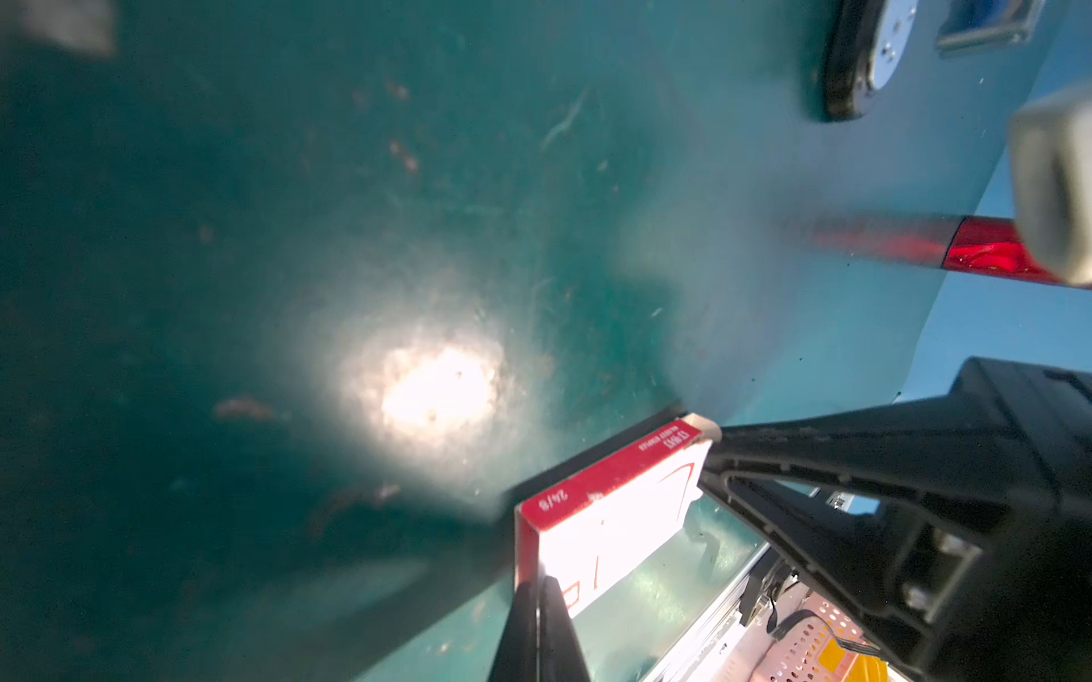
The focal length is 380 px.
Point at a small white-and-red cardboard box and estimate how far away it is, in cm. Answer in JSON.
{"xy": [597, 522], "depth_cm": 9.8}
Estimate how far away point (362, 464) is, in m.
0.06
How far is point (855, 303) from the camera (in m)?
0.22
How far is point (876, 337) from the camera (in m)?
0.29
